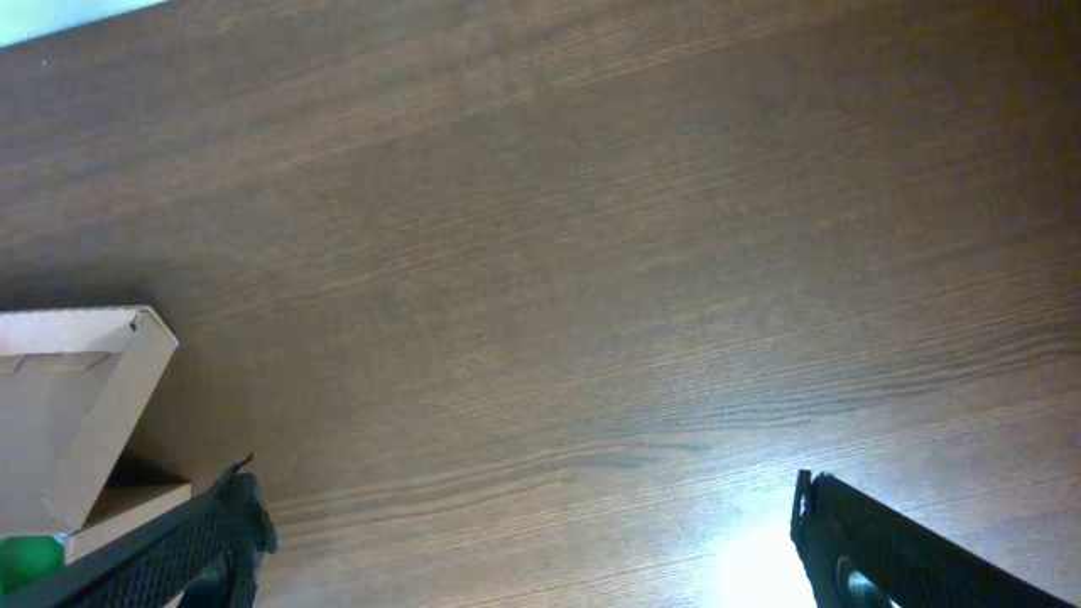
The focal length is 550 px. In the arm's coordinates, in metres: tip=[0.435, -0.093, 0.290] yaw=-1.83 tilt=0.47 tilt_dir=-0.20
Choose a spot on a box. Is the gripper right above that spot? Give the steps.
Box: at (85, 357)
Where the gripper would land: (550, 365)
Error right in the picture: about -0.337 m
Error up in the picture: about 0.005 m
Picture right, in the arm's axes = (cos(yaw), sin(yaw)) = (cos(-1.83), sin(-1.83)) = (-0.256, -0.967)
Picture up, in the arm's axes = (-sin(yaw), cos(yaw)) = (0.967, -0.256)
Move = error right * picture right + error up * picture up = -0.337 * (-0.256, -0.967) + 0.005 * (0.967, -0.256) = (0.091, 0.325) m
New position = tip + move = (0.435, -0.093) + (0.091, 0.325) = (0.526, 0.232) m
Distance to move = sqrt(0.091^2 + 0.325^2) = 0.337 m
Lined up (within 0.02 m)? 0.337 >= 0.02, so no
